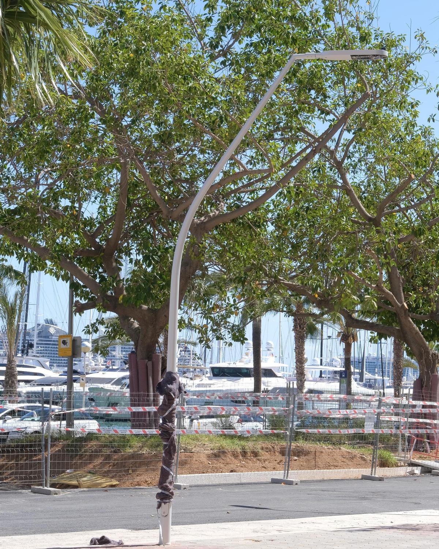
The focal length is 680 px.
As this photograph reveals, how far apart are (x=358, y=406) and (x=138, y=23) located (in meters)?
10.8

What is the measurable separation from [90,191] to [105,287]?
2.56 meters

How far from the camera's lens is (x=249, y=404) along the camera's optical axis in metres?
17.8

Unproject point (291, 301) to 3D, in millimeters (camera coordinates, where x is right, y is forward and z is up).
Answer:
(2622, 24781, -981)

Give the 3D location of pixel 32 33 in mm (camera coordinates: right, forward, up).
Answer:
(-1993, 7238, 2562)

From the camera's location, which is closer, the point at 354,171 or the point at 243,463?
the point at 243,463

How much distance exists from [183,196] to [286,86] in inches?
145

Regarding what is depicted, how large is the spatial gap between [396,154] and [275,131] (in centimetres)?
438

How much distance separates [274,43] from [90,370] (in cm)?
5235

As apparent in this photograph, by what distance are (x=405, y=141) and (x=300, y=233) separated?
399 cm

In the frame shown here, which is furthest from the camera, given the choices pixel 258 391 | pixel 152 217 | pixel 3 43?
pixel 258 391

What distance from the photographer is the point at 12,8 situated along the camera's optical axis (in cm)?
702

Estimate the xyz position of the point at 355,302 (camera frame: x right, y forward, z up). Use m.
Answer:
(3.26, 16.28, -0.67)

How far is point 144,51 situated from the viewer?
44.8 feet

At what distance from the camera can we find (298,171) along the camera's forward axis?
16156 millimetres

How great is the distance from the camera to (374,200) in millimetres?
20875

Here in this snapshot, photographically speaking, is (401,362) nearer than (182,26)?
No

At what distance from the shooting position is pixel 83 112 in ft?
46.3

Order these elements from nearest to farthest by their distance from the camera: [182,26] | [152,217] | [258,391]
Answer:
[182,26], [152,217], [258,391]

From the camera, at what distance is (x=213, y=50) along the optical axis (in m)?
16.3

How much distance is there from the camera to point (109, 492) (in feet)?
42.1

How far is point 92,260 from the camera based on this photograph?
58.7ft
